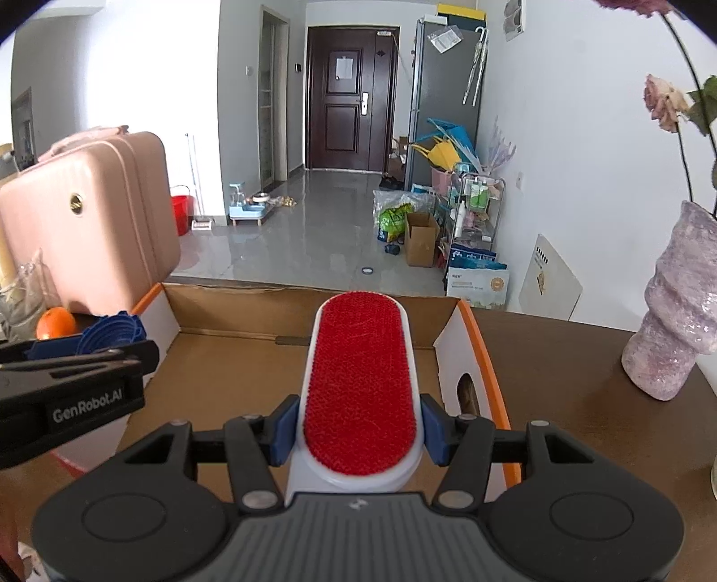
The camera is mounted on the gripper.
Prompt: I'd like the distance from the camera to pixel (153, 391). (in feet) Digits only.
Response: 0.9

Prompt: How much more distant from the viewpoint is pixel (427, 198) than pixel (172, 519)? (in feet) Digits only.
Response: 7.7

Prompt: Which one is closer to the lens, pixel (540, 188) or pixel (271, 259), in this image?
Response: pixel (540, 188)

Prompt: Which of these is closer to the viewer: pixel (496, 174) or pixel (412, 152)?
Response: pixel (496, 174)

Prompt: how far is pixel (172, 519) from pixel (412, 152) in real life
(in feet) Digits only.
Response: 9.3

